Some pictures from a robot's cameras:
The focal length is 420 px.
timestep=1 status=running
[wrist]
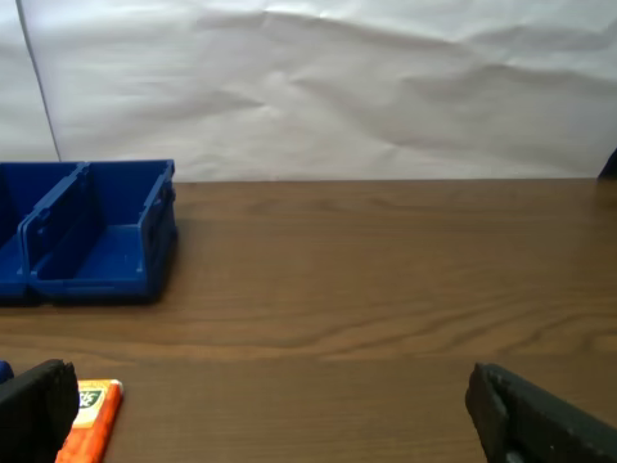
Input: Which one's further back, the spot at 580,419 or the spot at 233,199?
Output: Farther: the spot at 233,199
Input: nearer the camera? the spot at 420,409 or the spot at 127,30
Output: The spot at 420,409 is nearer the lens.
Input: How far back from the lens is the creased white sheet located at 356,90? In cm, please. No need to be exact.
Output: Close to 54 cm.
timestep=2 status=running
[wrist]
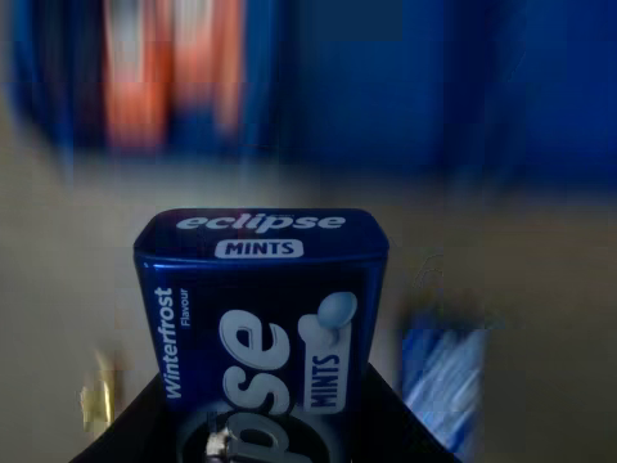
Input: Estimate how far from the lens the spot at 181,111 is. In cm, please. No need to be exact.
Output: I'd say 23 cm.
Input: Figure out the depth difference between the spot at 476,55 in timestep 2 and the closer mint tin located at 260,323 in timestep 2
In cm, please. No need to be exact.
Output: Depth difference is 17 cm.
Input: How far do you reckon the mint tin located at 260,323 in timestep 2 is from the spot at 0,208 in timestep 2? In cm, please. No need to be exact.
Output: It's about 26 cm.
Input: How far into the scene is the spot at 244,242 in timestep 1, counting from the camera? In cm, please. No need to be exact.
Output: Its depth is about 46 cm.
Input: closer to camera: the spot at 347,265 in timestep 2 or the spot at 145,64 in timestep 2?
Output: That's the spot at 347,265 in timestep 2.
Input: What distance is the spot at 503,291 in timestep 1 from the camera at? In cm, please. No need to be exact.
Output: 41 cm, roughly.
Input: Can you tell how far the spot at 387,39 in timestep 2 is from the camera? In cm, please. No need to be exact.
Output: Somewhere near 23 cm.
